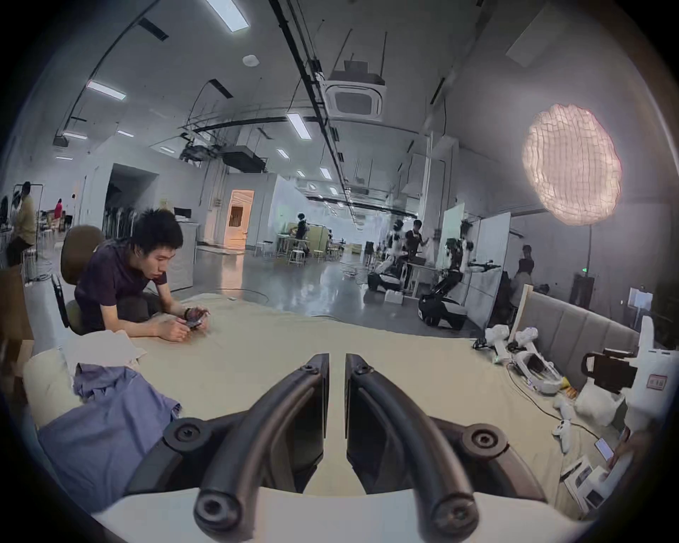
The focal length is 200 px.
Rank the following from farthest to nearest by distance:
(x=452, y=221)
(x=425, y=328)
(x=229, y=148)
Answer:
(x=229, y=148)
(x=452, y=221)
(x=425, y=328)

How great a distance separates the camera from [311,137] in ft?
13.785

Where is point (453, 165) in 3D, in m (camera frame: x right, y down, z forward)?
(3.501, -3.289, 5.006)

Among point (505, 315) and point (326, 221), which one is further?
point (326, 221)

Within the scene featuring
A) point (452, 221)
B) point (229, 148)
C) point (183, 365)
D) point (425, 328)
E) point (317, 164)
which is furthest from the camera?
point (317, 164)

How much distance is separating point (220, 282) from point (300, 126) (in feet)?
11.986

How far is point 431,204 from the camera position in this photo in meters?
5.380

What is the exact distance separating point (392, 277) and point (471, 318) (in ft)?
5.692

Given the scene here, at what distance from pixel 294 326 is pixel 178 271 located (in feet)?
6.664

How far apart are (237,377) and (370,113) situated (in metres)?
3.866

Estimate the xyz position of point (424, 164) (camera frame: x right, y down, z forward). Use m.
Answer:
(2.849, -3.657, 5.777)

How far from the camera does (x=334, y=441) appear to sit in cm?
32.4

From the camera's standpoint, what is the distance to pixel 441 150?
3.670 meters

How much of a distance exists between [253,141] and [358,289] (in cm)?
608.8

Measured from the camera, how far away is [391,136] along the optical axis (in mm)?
5430

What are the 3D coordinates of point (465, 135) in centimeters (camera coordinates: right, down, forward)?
(365.7, -400.5, 419.9)

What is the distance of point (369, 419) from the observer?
0.218 feet

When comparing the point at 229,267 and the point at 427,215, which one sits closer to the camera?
the point at 229,267

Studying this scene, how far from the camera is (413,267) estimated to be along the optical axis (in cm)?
399.4

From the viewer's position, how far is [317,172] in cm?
711.4

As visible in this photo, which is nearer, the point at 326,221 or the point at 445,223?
the point at 445,223

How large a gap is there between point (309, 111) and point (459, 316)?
5.338 m

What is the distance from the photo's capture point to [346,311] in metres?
2.651
